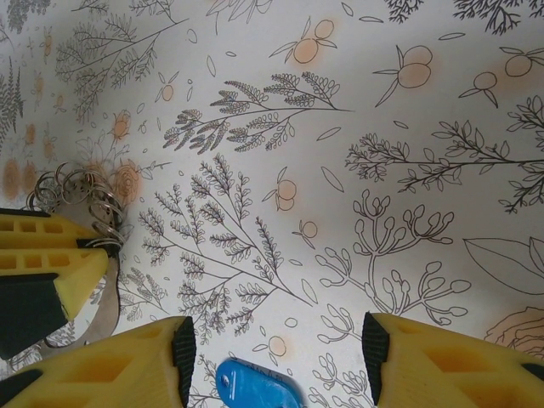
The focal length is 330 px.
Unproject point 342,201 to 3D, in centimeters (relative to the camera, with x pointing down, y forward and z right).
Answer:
(-0.1, 13.2, 2.7)

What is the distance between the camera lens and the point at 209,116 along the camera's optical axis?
0.172 m

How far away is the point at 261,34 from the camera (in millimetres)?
155

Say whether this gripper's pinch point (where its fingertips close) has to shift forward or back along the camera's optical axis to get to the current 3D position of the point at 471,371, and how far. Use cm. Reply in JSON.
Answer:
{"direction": "back", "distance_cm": 2.4}

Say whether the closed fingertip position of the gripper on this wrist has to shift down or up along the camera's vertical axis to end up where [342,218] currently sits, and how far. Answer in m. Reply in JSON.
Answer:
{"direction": "up", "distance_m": 0.030}

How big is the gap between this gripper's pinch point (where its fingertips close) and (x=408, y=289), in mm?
53

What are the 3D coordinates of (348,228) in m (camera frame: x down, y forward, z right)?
(0.010, 0.130, 0.029)

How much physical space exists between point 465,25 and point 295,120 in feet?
0.226

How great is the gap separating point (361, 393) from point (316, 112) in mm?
113

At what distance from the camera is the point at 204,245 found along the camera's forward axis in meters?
0.173

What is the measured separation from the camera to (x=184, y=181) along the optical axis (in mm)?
182

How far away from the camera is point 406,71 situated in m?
0.119

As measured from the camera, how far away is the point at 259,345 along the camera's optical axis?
0.153 meters

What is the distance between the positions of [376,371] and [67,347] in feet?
0.846

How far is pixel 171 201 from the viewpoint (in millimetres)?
188

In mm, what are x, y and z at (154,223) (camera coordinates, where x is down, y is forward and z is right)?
(12, 196, -71)

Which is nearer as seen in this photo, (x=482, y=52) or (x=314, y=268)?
(x=482, y=52)

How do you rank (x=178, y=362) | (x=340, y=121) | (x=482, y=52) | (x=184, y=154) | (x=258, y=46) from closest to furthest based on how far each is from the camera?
(x=178, y=362) < (x=482, y=52) < (x=340, y=121) < (x=258, y=46) < (x=184, y=154)

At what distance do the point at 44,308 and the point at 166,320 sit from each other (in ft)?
0.425

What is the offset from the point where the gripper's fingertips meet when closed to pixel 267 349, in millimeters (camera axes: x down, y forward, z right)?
(31, 57, -4)

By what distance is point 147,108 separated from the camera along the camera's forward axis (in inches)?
7.91

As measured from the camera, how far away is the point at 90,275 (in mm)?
190

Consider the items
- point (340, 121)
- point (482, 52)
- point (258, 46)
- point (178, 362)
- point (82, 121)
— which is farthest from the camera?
point (82, 121)

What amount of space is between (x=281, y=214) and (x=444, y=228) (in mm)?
65

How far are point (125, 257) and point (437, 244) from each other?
18.2cm

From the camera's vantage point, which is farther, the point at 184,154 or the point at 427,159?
the point at 184,154
